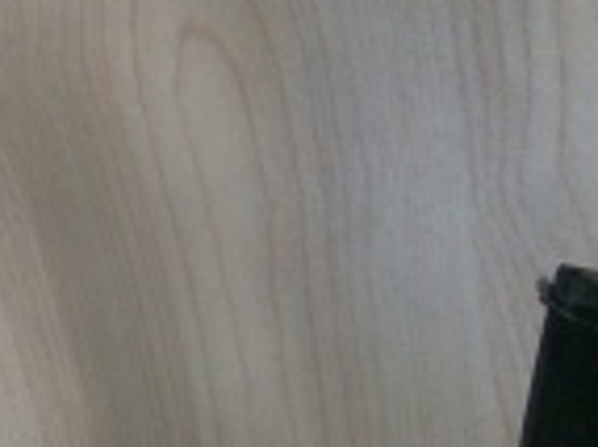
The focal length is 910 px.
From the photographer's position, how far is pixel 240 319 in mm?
177

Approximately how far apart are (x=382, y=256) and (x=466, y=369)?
0.031 m

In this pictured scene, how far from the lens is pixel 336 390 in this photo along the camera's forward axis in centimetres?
18.7

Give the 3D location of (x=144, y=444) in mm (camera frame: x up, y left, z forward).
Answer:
(-44, 31, 178)

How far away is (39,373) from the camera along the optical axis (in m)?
0.168

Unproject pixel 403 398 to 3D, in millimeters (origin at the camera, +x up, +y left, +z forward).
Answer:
(-36, -20, 192)

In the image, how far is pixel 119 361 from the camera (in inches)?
6.78

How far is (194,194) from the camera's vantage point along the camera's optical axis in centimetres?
16.9

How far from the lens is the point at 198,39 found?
0.163 meters

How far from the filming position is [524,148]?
0.186 m

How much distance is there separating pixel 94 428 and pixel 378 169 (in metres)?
0.074

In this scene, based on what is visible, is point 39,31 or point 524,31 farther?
point 524,31

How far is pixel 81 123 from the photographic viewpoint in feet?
0.524

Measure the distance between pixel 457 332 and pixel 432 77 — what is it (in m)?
0.051

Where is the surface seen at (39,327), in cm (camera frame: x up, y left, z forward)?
(-2.0, 4.9, 16.6)

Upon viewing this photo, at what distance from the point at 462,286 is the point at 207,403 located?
2.15 inches

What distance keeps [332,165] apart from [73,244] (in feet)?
0.165

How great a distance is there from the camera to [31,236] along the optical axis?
162 mm

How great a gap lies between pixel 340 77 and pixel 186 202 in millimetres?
36
